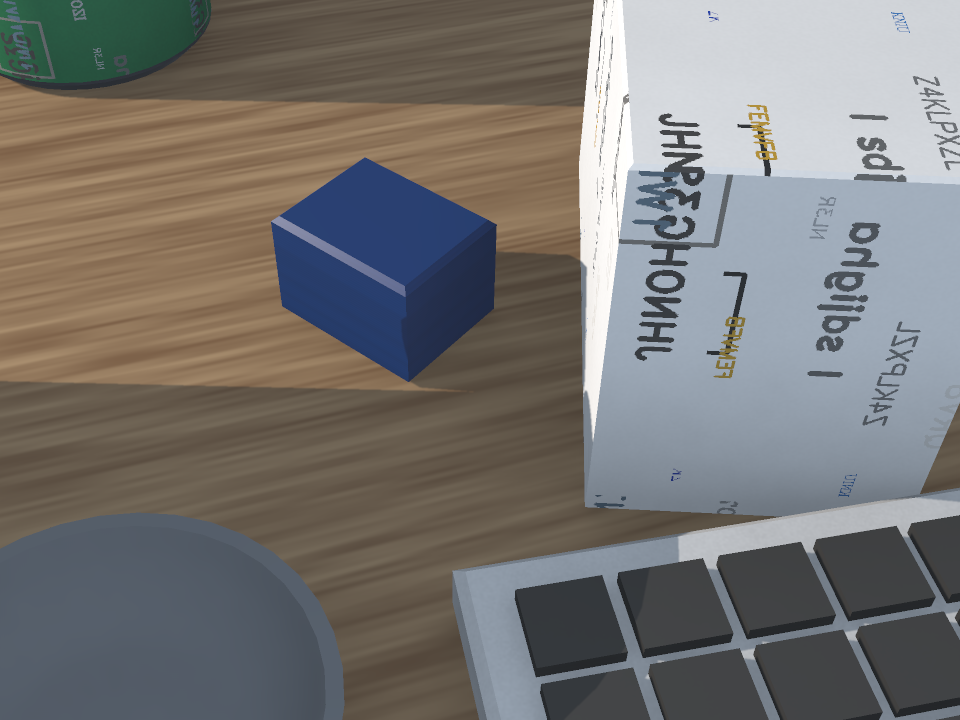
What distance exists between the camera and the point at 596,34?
283 millimetres

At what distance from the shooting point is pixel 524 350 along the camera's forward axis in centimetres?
28.3

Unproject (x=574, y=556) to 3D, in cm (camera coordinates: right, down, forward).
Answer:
(1.7, 3.6, 22.6)

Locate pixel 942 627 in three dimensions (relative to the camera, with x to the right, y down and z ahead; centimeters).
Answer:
(8.0, 4.7, 21.3)

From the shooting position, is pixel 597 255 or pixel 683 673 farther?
pixel 597 255

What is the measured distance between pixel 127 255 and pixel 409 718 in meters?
0.146

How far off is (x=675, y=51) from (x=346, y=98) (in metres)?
0.160

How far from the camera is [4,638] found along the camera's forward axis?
21.7cm

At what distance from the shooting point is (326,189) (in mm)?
278

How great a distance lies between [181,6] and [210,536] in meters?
0.193

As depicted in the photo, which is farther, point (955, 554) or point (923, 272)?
point (955, 554)

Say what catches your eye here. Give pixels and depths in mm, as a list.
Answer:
- block (386, 266): 260 mm

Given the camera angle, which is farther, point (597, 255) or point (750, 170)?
point (597, 255)

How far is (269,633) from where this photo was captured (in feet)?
0.711

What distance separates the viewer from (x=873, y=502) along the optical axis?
0.238m

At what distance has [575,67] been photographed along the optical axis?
36.8 centimetres

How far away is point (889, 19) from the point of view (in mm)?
222
